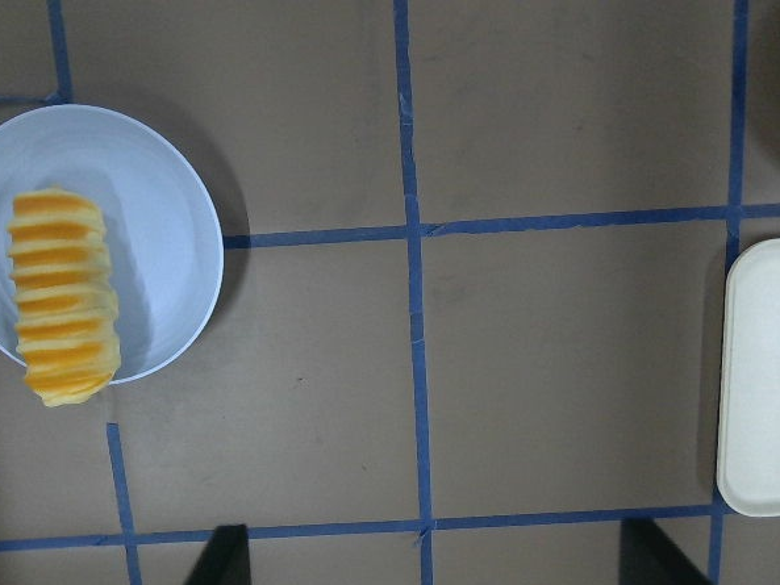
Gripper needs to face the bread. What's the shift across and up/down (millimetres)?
232 mm left, 46 mm up
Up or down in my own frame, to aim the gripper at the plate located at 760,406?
down
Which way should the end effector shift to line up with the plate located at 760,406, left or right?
right
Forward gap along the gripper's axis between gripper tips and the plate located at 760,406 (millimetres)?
around 316 mm
